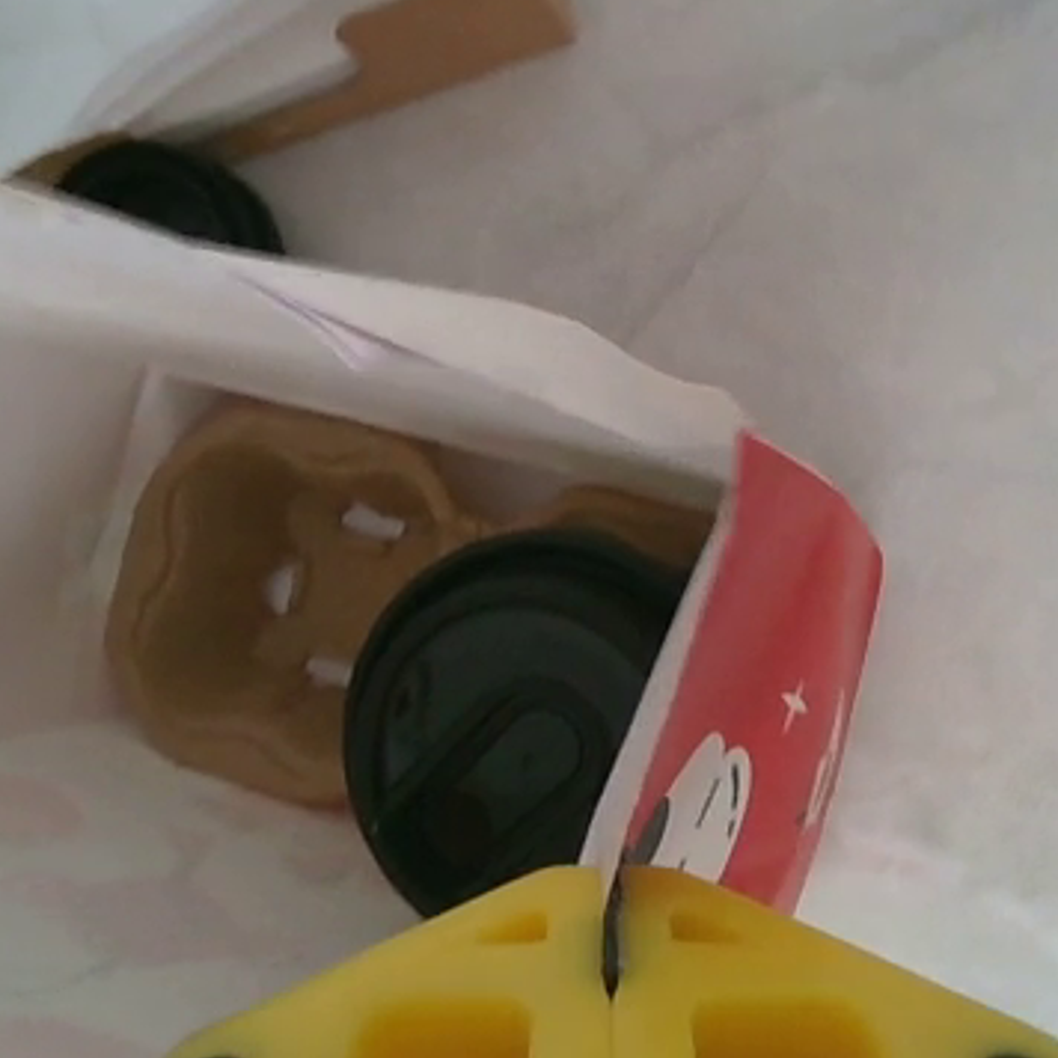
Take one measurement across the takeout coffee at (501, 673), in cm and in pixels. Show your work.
Physical size ≈ 7.9 cm
Edges: (410, 905), (560, 526)
Apparent size = sqrt((560 - 410)^2 + (905 - 526)^2) = 408 px
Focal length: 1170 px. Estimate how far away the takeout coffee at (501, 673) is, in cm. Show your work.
Depth = focal length * physical size / apparent size = 1170 * 7.9 / 408 = 22.7 cm
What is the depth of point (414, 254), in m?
0.392
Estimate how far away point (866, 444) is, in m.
0.345
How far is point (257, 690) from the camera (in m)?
0.332
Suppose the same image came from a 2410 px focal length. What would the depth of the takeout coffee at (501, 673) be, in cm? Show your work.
Depth = focal length * physical size / apparent size = 2410 * 7.9 / 408 = 46.7 cm
